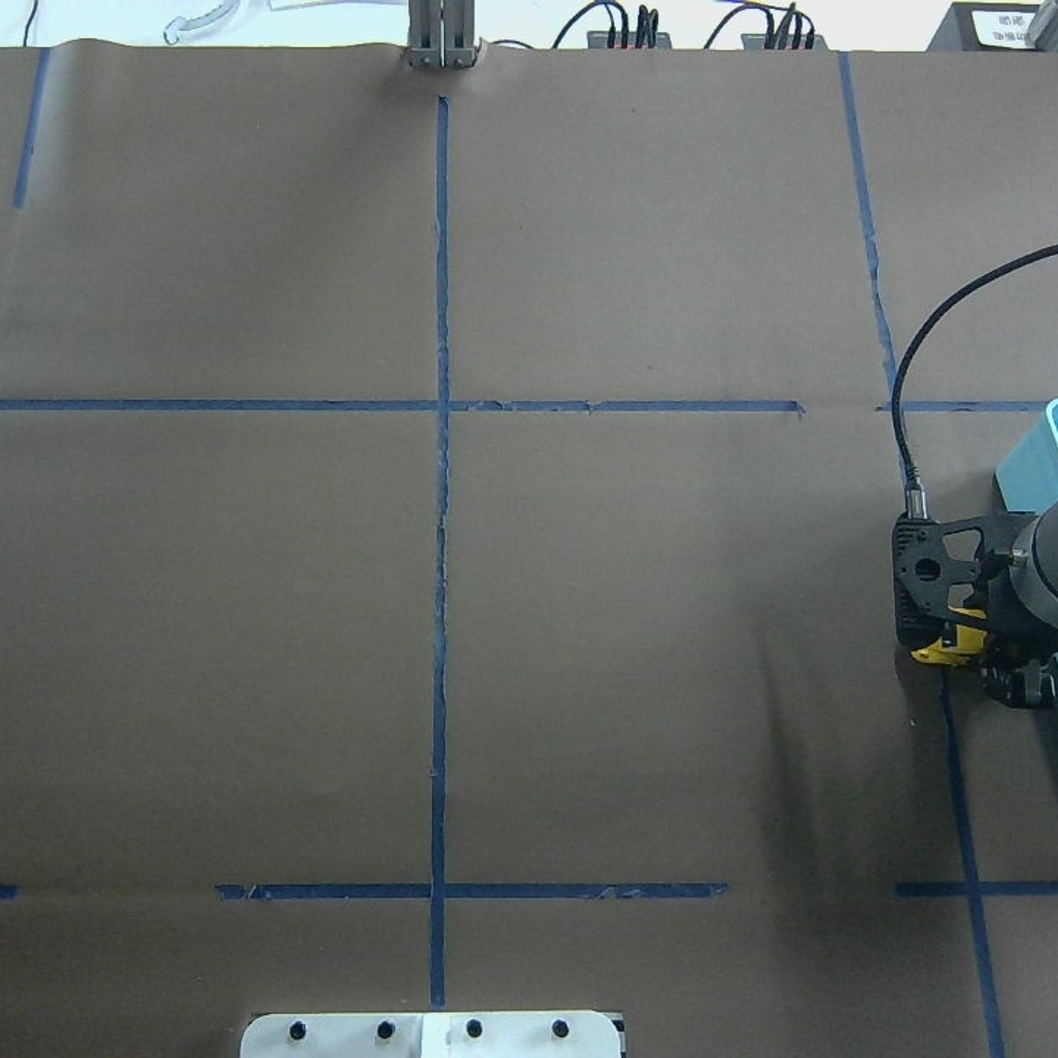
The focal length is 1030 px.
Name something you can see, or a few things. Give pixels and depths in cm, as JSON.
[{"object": "aluminium frame post", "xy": [441, 36], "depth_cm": 99.2}]
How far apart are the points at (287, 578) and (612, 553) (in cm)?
27.0
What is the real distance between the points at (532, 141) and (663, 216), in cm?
14.9
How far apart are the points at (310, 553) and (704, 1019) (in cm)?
45.9
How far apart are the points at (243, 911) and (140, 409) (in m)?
0.427
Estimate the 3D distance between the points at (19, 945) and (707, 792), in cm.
51.7
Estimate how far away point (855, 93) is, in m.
1.025
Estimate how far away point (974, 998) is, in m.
0.734
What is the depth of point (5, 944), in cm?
73.8
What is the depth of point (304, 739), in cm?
79.5
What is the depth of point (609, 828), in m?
0.776
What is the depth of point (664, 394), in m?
0.901
